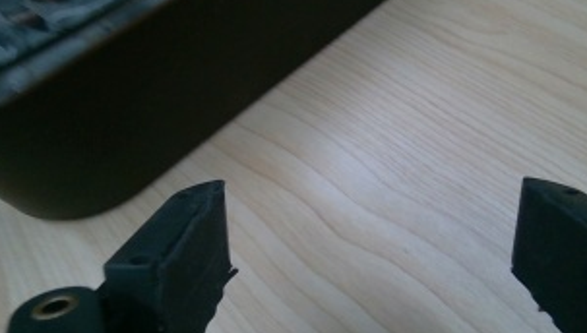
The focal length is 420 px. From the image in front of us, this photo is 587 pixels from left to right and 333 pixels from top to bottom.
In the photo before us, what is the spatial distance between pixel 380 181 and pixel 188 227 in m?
0.098

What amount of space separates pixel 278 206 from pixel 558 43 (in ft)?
0.485

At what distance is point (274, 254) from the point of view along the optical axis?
15.4 centimetres

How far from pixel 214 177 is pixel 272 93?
0.158 ft

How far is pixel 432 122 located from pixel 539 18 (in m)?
0.084

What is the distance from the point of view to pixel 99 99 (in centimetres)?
14.2

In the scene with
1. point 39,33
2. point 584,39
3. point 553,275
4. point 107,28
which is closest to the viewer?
point 553,275

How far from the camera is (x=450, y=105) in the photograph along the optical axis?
0.574 ft

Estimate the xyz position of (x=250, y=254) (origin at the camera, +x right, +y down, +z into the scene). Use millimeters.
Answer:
(-15, 32, 156)

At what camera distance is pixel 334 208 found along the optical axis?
0.523ft

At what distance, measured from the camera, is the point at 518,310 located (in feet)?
0.418

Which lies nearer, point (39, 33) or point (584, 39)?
point (39, 33)

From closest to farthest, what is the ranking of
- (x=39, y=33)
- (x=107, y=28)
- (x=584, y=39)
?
(x=107, y=28), (x=39, y=33), (x=584, y=39)

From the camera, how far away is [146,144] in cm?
16.6

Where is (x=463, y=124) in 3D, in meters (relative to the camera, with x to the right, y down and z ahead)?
(0.071, -0.017, 0.169)

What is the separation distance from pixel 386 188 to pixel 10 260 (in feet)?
0.488

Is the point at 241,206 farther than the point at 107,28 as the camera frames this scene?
Yes

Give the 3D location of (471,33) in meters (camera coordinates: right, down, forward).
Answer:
(0.085, -0.064, 0.195)

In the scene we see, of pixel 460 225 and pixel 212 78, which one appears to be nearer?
pixel 460 225

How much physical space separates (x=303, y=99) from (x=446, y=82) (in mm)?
64

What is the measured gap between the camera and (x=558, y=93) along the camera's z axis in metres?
0.168

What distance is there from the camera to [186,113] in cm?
17.0

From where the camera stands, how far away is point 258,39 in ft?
0.568
